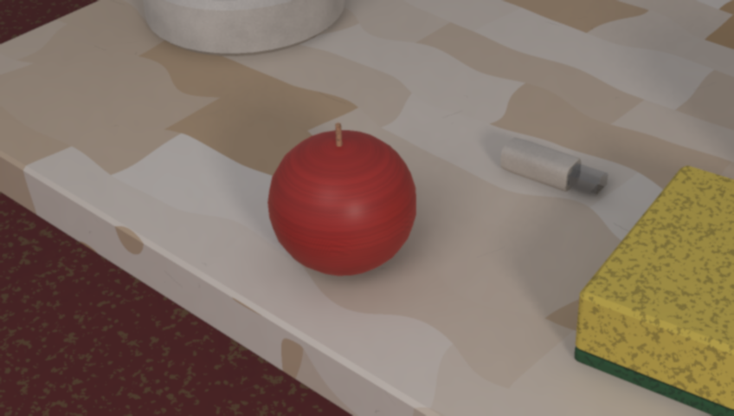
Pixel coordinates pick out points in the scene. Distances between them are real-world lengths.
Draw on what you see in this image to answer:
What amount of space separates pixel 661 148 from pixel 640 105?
4.2 cm

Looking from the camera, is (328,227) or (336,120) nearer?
(328,227)

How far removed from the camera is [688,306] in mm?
463

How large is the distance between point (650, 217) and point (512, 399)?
9.9cm

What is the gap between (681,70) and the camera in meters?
0.676

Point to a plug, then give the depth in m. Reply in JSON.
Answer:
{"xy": [551, 167], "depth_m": 0.582}

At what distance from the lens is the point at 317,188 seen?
505 millimetres

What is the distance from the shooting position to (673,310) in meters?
0.462

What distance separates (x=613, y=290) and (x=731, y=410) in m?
0.062

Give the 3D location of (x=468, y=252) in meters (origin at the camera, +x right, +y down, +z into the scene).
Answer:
(0.046, 0.020, 0.552)

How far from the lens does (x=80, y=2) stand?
252.1 cm

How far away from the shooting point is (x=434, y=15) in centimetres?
74.0

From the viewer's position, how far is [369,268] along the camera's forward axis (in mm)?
524

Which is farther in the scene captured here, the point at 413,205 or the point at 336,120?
the point at 336,120

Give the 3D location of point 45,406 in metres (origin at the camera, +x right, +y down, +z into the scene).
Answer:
(-0.412, 0.254, 1.578)

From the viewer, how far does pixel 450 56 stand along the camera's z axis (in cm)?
69.8

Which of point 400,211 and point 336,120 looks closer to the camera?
point 400,211

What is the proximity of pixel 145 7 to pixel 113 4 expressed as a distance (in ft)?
0.160
